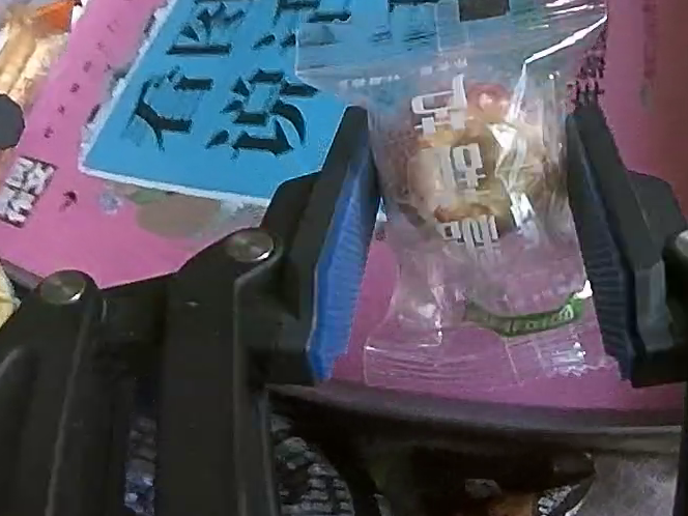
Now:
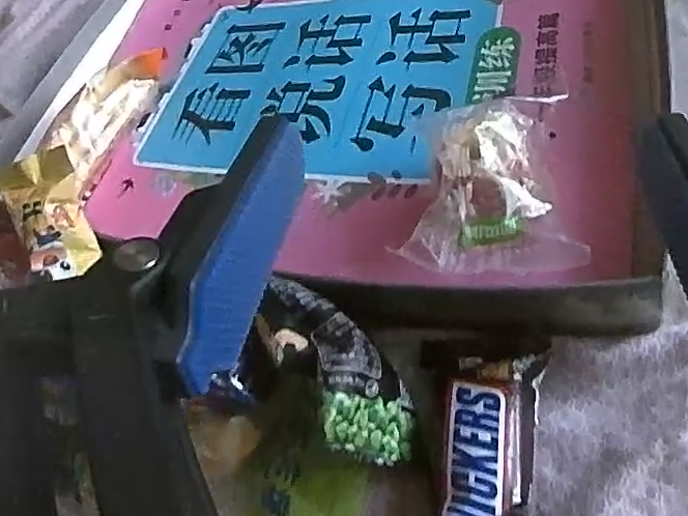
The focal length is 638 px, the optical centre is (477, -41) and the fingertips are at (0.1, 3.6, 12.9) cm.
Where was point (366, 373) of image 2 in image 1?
out of view
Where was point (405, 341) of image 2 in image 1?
[394, 450]
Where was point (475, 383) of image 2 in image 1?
out of view
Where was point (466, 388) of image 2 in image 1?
out of view
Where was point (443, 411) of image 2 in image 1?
out of view
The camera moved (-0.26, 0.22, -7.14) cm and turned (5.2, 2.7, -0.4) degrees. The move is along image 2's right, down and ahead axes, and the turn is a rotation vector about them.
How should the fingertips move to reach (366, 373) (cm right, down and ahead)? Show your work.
Match in image 1: out of view, so can't triangulate
Estimated depth ≈ 14.3 cm
Right of the camera ≈ -3.0 cm
Down from the camera ≈ 11.1 cm
Offset = (right, down, depth) - fingertips = (-3.0, 11.1, 14.3) - (0.1, 3.6, 12.9) = (-3.1, 7.5, 1.4) cm
If I closed now, would that point be between the fingertips? no
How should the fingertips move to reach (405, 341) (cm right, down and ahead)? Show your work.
Match in image 1: (394, 450)
Lens distortion: too large to triangulate
Estimated depth ≈ 17.6 cm
Right of the camera ≈ -2.3 cm
Down from the camera ≈ 12.2 cm
Offset = (right, down, depth) - fingertips = (-2.3, 12.2, 17.6) - (0.1, 3.6, 12.9) = (-2.4, 8.6, 4.7) cm
If I closed now, would that point be between the fingertips? no
